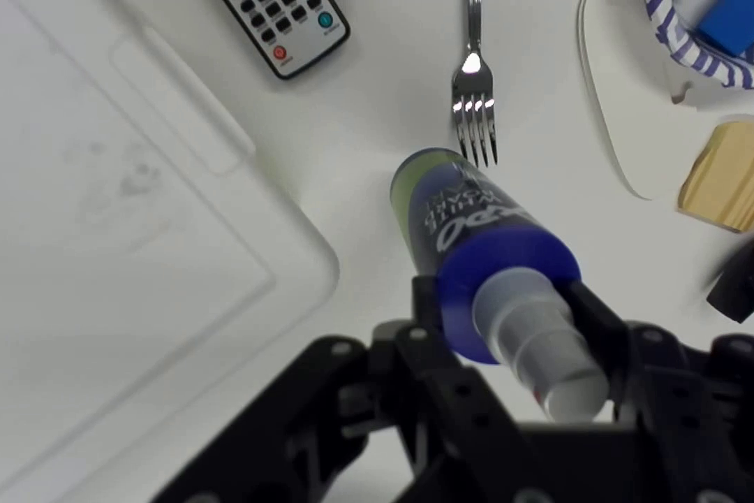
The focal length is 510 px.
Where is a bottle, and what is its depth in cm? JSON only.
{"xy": [480, 245], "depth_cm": 15.9}
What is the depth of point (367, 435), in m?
0.122
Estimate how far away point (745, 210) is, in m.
0.363
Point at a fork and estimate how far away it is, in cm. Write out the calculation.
Location: (471, 82)
Endpoints: (452, 84), (493, 82)
Size in pixels = sqrt((493 - 452)^2 + (84 - 82)^2) = 41 px
Physical size: about 2.5 cm
Distance from the camera = focal length * physical size / size in pixels = 510 * 2.5 / 41 = 31.1 cm
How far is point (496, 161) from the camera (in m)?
0.331
